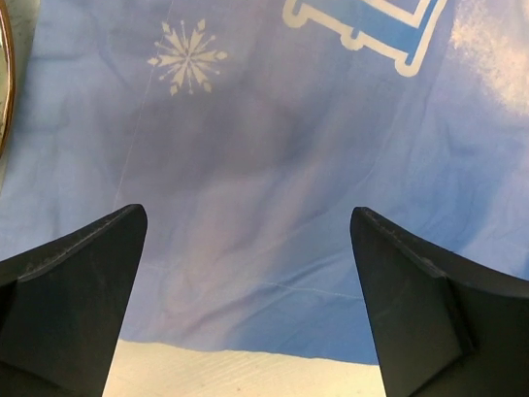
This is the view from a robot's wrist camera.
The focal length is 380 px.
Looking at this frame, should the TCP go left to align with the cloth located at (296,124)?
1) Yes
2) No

2

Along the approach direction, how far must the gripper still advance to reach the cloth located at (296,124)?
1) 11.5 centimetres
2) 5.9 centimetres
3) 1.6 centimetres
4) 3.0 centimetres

2

